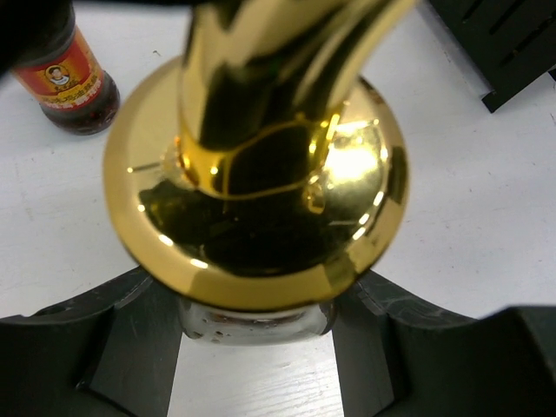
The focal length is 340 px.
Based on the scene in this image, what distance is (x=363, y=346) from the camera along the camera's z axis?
8.8cm

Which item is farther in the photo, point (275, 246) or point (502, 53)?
point (502, 53)

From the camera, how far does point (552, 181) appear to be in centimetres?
34.5

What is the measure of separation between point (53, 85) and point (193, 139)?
0.238 m

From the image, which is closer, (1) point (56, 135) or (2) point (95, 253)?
(2) point (95, 253)

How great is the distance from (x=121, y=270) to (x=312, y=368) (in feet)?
0.584

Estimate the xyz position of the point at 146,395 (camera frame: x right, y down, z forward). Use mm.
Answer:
(-35, 51, 94)

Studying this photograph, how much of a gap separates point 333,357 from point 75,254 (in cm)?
23.2

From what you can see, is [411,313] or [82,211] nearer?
[411,313]

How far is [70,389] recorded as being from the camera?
0.207ft

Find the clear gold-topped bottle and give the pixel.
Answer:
(261,174)

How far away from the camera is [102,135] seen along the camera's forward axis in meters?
0.317

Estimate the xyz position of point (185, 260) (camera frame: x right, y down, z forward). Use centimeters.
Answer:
(-1.8, 1.0, 7.2)

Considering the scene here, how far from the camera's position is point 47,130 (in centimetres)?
31.4

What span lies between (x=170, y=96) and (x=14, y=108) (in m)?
0.328

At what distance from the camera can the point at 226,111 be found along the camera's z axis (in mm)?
68

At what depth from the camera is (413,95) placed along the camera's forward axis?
36.0cm

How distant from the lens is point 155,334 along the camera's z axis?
0.100m
